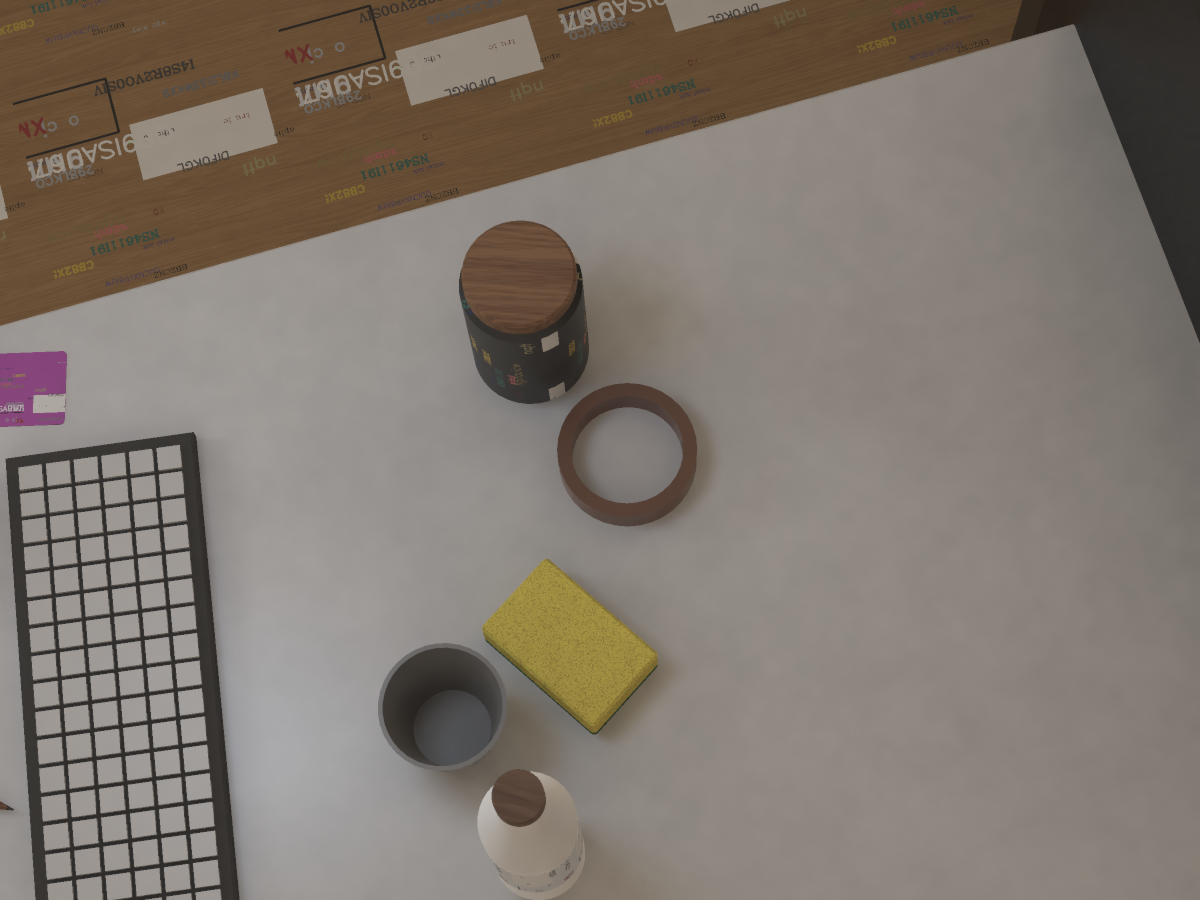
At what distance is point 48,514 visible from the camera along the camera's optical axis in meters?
1.65

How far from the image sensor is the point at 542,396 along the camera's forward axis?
1660 millimetres

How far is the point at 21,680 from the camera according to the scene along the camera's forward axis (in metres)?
1.62

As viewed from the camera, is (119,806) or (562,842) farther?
(119,806)

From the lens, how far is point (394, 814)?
5.236 feet

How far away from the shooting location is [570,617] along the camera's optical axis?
1.60 metres

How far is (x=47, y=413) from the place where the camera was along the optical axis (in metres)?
1.69

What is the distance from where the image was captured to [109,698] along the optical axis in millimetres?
1610

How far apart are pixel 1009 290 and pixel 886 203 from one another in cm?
10.7

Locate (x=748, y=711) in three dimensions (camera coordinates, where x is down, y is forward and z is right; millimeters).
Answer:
(173, 1610, 98)

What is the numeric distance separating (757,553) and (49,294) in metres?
1.30

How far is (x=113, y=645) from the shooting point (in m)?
1.62

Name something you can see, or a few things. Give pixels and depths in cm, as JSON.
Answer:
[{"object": "keyboard", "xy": [120, 674], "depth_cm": 161.2}, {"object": "sponge", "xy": [570, 646], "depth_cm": 159.3}]

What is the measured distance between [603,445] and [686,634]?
0.14m

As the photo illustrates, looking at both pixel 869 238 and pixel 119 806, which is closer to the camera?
pixel 119 806

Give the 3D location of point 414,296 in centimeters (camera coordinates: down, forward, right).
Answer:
(-10.8, 170.5, -13.0)

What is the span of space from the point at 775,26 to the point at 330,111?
0.52 metres
